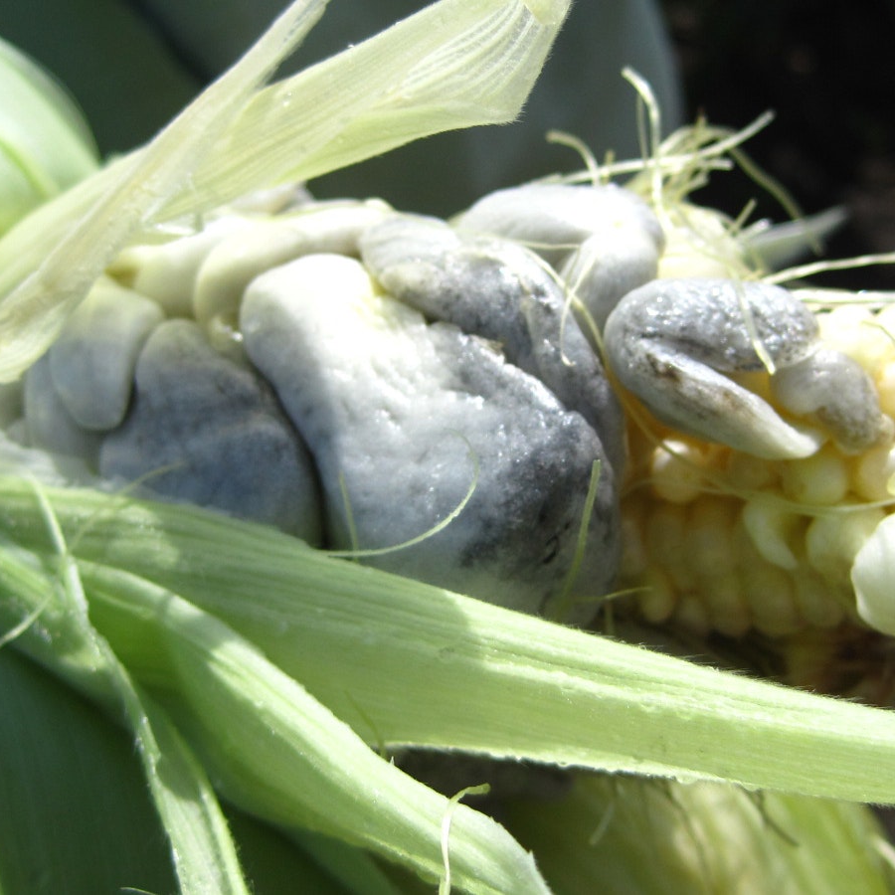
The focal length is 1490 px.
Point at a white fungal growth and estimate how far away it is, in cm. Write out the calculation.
Pixel: (431, 440)
Opposite edges: (256, 280), (600, 593)
Apparent size = sqrt((600 - 256)^2 + (593 - 280)^2) = 465 px
Physical size ≈ 5.2 cm
Distance = focal length * physical size / apparent size = 1490 * 5.2 / 465 = 16.7 cm
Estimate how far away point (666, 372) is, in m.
0.16
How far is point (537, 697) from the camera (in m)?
0.15
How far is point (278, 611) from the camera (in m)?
0.16
